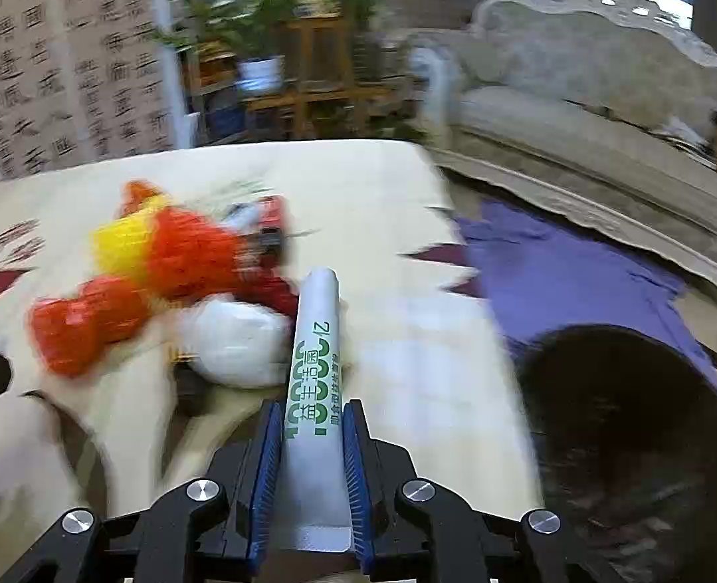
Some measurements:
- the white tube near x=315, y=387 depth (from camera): 5 in
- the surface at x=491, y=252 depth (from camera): 55 in
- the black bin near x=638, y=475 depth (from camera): 13 in
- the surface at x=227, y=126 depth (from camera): 61 in
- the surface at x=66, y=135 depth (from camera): 34 in
